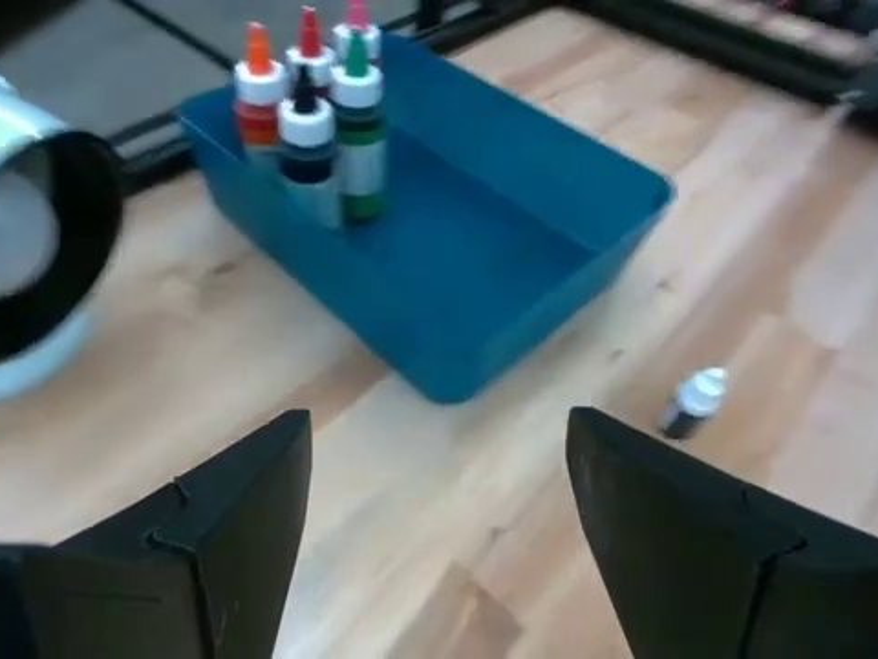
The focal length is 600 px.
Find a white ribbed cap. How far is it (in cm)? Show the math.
Pixel: (306, 129)
Opposite edges: (278, 123), (333, 123)
Size in the image = 333 - 278 = 55 px
Actual size: about 2.9 cm
Depth = focal length * actual size / size in the image = 600 * 2.9 / 55 = 31.6 cm
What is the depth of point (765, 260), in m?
0.403
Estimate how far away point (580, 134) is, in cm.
36.5
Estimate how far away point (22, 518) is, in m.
0.264
